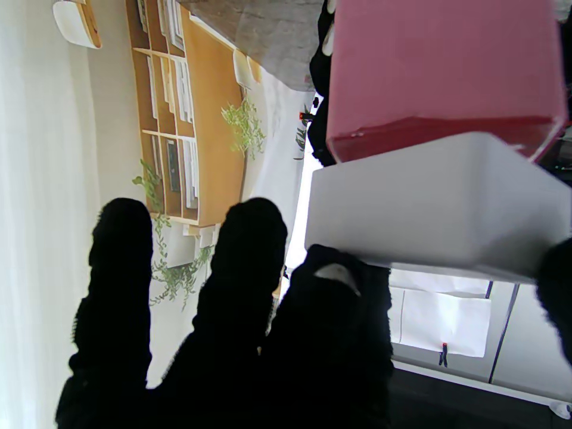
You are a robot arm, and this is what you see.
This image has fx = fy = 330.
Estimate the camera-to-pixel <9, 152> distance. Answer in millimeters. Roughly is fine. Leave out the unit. 275
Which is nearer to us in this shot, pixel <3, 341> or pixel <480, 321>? pixel <3, 341>
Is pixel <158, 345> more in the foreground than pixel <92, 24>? nope
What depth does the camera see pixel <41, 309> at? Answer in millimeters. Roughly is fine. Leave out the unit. 289
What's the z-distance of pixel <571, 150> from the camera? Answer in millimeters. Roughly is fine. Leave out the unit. 3549
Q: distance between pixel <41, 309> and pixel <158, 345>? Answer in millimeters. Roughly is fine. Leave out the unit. 191
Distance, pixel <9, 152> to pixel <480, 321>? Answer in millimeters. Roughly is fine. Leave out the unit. 1876
